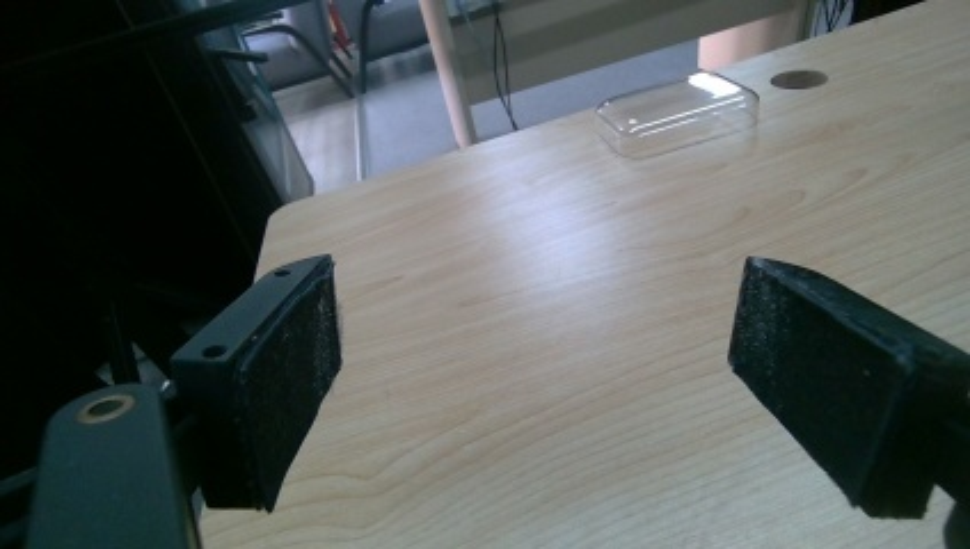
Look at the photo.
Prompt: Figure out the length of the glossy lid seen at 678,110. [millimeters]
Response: That's around 133 mm.

